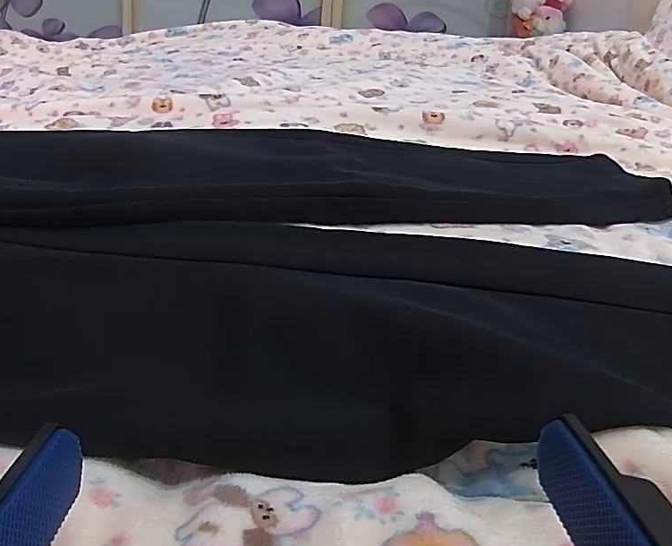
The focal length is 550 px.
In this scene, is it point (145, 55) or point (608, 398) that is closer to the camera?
point (608, 398)

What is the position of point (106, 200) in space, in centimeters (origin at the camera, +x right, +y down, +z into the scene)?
(-6.7, -2.1, 15.1)

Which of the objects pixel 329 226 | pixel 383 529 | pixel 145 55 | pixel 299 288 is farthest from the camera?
pixel 145 55

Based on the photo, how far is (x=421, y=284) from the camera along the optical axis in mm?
132

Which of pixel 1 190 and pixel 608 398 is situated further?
pixel 1 190

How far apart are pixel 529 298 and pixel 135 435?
9.4 cm

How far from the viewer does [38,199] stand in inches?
5.80

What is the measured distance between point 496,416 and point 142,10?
111.8cm

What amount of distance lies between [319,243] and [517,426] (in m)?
0.073

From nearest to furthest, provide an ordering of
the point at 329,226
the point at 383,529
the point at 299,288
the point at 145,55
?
1. the point at 383,529
2. the point at 299,288
3. the point at 329,226
4. the point at 145,55

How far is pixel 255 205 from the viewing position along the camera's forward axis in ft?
0.526

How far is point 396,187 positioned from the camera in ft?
0.563

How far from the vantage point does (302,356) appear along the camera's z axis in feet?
0.348

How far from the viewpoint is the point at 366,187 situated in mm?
169

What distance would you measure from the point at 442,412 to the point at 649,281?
84 mm

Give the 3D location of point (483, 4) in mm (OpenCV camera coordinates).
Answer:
(308, -548, 1011)

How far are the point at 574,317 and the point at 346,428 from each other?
0.065 m

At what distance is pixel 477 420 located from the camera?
92 mm

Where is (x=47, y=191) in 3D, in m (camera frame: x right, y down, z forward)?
(-0.087, -0.025, 0.150)

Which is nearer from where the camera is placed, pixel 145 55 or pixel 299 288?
pixel 299 288

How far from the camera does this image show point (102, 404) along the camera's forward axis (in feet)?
0.296

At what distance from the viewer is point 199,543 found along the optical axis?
0.066 metres

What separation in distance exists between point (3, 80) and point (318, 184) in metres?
0.358
